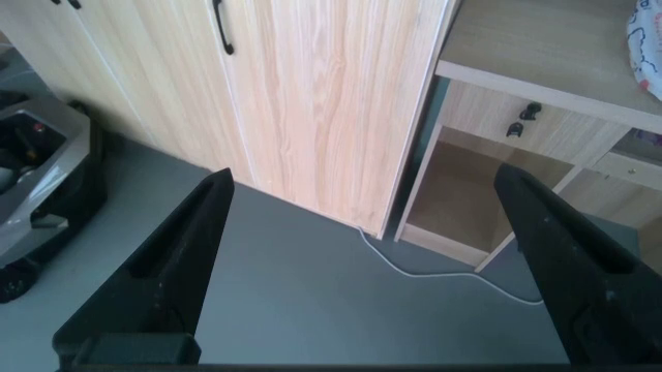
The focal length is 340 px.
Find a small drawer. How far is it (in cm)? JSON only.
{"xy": [569, 135], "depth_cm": 58.5}
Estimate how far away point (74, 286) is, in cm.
102.5
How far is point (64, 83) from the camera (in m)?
1.135
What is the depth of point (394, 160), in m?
0.776
